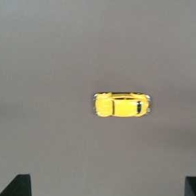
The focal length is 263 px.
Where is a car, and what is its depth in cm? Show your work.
Pixel: (122, 105)
Edge pixels: (94, 105), (150, 105)
Span in the image = 150 - 94 = 56 px
Real span ≈ 11.0 cm
Distance = focal length * real span / span in the image = 263 * 11.0 / 56 = 51.7 cm
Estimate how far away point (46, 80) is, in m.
0.523
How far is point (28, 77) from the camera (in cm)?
52.1
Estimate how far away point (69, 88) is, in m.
0.527
